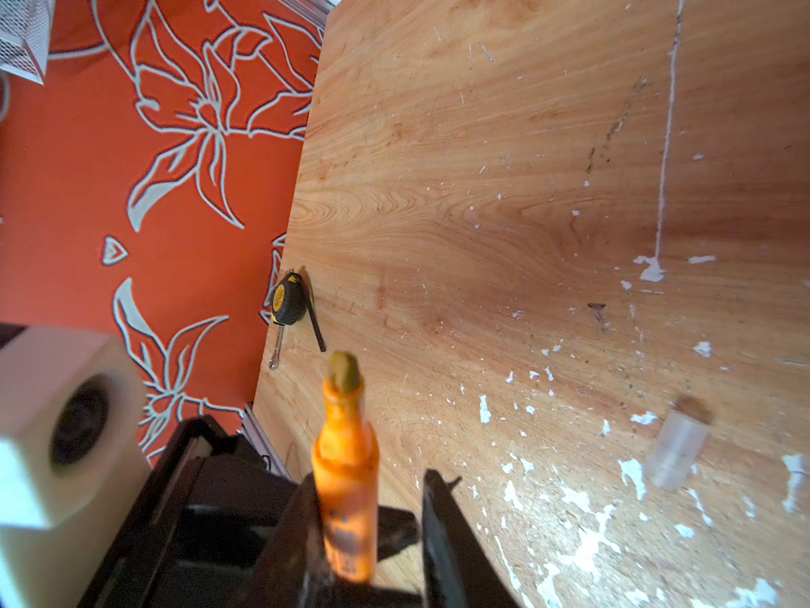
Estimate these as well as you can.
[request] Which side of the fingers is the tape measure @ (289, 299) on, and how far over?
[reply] 12.1 cm left
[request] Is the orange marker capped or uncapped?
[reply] Uncapped, with its tip exposed.
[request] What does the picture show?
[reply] A black gripper holds an orange marker over a worn wooden surface with white specks, with a translucent cap-like cylinder and a few tools on it, beside an orange-red surface with a white floral design.
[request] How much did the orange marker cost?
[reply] Can't tell from the photo.
